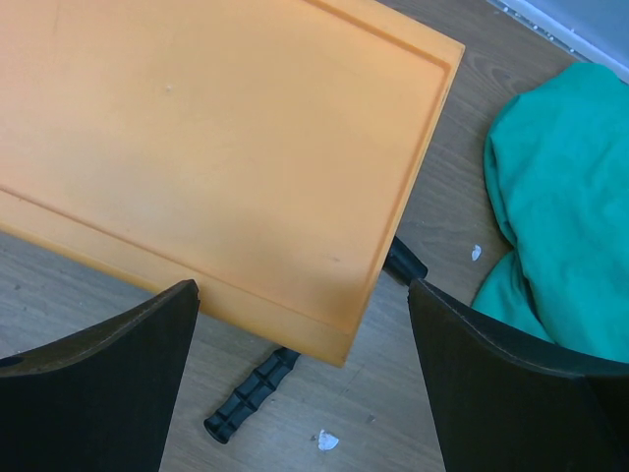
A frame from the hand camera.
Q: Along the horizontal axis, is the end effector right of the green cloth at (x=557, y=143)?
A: nope
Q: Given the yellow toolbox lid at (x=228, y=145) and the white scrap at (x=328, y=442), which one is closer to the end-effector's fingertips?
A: the yellow toolbox lid
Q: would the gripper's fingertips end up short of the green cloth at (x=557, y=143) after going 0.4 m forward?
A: nope
